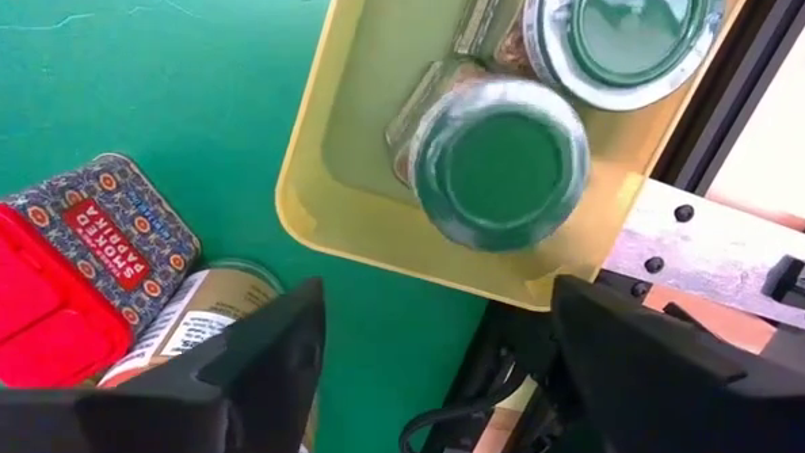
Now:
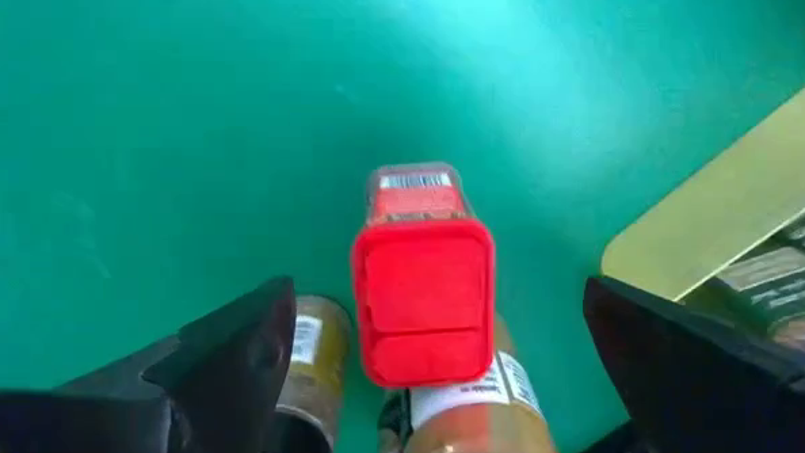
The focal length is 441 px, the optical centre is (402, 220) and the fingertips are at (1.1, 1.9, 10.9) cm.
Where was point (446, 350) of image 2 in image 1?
[48, 342]
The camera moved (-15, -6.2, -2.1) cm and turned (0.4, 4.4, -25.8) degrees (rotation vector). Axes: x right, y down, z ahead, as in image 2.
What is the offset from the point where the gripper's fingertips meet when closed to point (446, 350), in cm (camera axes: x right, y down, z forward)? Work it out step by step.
In image 1: (48, 342)
Lens distortion: small
Without the rotation = (48, 342) rotated by (-0.4, -4.4, 25.8) degrees = (-31, 168)
Shift in x = -31 - 446 = -477 px
Pixels from centre = -31 - 402 = -433 px
Depth = (focal length · move right - pixels from centre · move ahead) / shift = (441 · (-15) - (-433) · (-2.1)) / (-477) = (-6615 - 909.3) / (-477) = -7524.3 / (-477) = 15.8 cm
Right of the camera = (x - centre x) · depth / focal length = (446 - 402) · 15.8 / 441 = 1.6 cm
Down from the camera = (y - centre y) · depth / focal length = (350 - 220) · 15.8 / 441 = 4.7 cm
From the fingertips = (right, down, depth) - fingertips = (1.6, 4.7, 15.8) - (1.1, 1.9, 10.9) = (0.5, 2.8, 4.9) cm
Between the fingers? no
